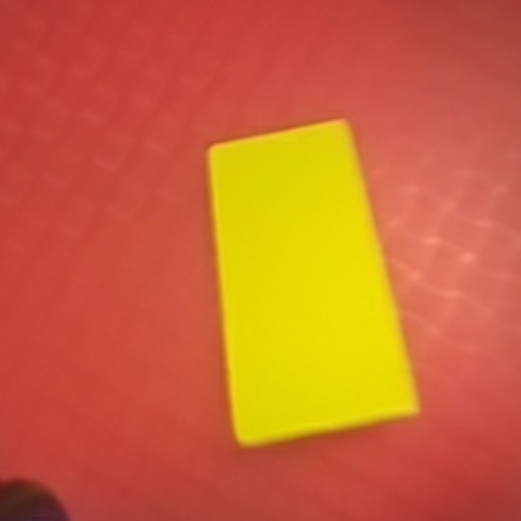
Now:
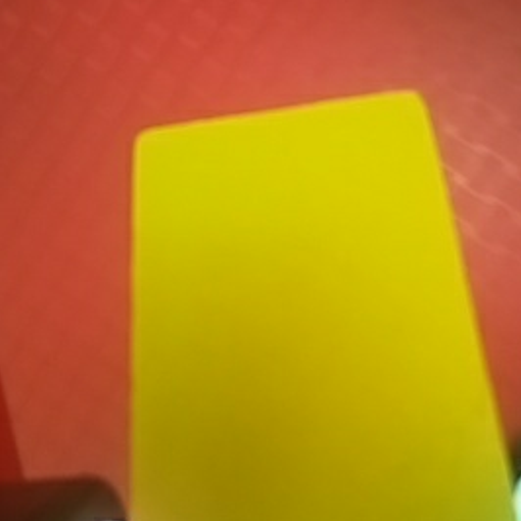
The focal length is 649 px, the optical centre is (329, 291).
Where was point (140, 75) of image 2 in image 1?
[141, 122]
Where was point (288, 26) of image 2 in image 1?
[295, 58]
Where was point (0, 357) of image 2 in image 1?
out of view
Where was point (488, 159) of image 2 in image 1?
out of view
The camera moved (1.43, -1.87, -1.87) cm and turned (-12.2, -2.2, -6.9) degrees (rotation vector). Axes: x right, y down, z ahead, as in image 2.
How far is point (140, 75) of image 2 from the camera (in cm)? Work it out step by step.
Match in image 1: (141, 122)
Lens distortion: small
Corrected for the turn = (141, 122) rotated by (12.2, 2.2, 6.9) degrees = (185, -56)
Shift in y = -56 - 75 = -131 px
Pixels from centre = -56 - 291 = -347 px
Depth = (focal length * move down - pixels from centre * move ahead) / shift = (649 * (-1.87) - (-347) * (-1.87)) / (-131) = (-1213.63 - 648.89) / (-131) = -1862.52 / (-131) = 14.2 cm
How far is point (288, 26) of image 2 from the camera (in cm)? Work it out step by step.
Match in image 1: (295, 58)
Lens distortion: small
Corrected for the turn = (295, 58) rotated by (12.2, 2.2, 6.9) degrees = (358, -114)
Shift in y = -114 - 26 = -140 px
Pixels from centre = -114 - 291 = -405 px
Depth = (focal length * move down - pixels from centre * move ahead) / shift = (649 * (-1.87) - (-405) * (-1.87)) / (-140) = (-1213.63 - 757.35) / (-140) = -1970.98 / (-140) = 14.1 cm
